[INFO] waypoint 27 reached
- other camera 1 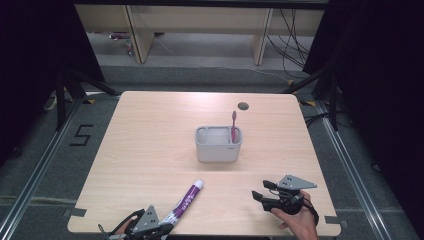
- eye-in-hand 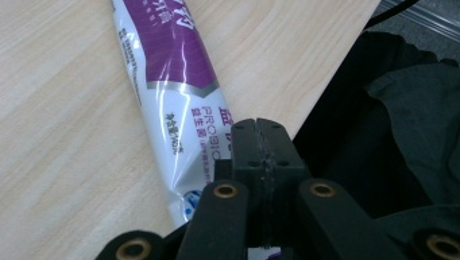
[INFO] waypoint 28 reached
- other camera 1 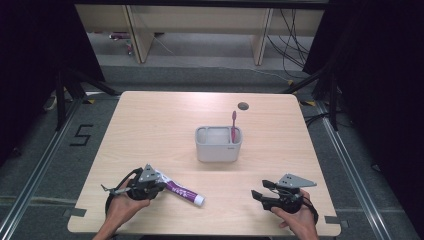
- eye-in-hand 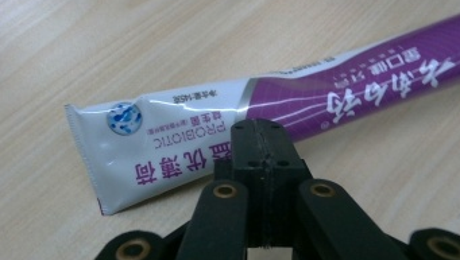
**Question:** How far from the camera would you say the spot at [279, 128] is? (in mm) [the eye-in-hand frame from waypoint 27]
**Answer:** 97 mm

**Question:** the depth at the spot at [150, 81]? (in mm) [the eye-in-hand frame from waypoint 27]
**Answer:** 118 mm

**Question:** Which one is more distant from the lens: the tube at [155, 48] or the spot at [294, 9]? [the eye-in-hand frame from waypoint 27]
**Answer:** The spot at [294, 9]

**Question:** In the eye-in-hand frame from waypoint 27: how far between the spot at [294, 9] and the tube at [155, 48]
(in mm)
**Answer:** 88 mm

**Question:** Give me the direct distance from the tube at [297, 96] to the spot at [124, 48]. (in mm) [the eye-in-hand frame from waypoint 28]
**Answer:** 99 mm

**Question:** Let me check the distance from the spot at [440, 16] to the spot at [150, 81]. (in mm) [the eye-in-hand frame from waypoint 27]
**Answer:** 1111 mm

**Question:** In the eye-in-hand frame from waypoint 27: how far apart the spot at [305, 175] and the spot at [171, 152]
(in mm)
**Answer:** 53 mm

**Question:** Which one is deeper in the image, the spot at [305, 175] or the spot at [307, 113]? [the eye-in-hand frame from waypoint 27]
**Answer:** The spot at [307, 113]

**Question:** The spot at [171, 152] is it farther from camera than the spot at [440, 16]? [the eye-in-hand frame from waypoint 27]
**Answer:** Nope

